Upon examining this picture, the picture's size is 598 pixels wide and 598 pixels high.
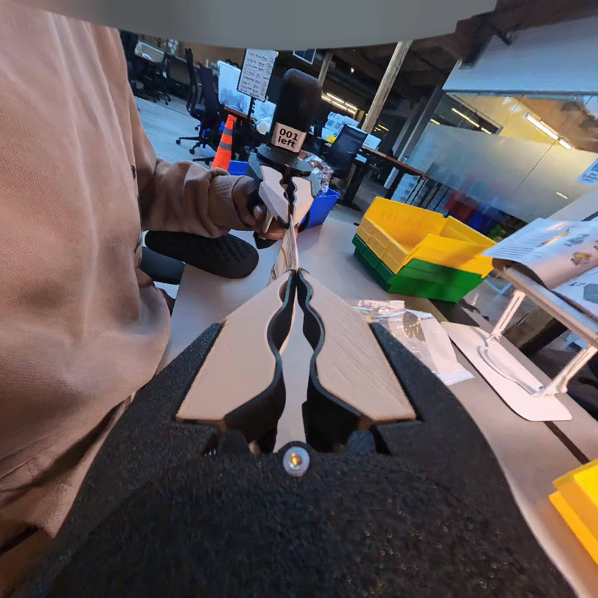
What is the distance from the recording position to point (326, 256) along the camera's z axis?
634 millimetres

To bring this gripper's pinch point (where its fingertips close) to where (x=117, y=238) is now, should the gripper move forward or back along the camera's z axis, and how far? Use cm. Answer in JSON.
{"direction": "forward", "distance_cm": 6.2}

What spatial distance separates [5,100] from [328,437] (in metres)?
0.314

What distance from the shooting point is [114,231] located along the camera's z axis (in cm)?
21.0

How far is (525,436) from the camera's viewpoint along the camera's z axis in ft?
1.216

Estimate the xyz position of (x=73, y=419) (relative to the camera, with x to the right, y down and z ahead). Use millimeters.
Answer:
(-150, 80, 167)

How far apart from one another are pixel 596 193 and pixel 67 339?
0.792 metres

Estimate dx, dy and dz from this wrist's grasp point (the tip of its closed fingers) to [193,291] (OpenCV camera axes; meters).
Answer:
(-0.151, 0.004, 0.207)

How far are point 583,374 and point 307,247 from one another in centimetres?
331.3

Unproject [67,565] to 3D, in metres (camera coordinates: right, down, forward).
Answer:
(-0.038, 0.044, 0.041)

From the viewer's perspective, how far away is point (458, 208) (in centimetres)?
471.5

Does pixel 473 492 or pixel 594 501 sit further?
pixel 594 501

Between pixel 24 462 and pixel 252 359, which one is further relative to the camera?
pixel 24 462

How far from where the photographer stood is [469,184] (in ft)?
14.620

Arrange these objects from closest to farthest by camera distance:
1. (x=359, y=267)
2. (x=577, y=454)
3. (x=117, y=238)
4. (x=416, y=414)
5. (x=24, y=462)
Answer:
(x=416, y=414), (x=24, y=462), (x=117, y=238), (x=577, y=454), (x=359, y=267)

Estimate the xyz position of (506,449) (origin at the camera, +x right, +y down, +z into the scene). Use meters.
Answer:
(0.279, 0.202, 0.337)

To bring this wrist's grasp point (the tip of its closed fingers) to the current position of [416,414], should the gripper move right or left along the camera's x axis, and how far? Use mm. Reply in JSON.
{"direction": "right", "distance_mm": 30}

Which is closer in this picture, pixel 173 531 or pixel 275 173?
pixel 173 531

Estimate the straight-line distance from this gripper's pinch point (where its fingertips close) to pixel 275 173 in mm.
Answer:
186

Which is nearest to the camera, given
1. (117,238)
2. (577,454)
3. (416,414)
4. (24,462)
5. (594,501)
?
(416,414)

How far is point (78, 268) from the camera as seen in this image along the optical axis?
6.19 inches

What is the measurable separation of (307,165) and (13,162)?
11.01 inches

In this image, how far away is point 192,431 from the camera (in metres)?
0.060

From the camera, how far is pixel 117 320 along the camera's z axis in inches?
8.50

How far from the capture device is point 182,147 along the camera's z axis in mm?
3611

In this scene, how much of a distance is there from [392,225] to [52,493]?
2.515 ft

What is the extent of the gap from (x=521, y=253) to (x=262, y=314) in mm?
557
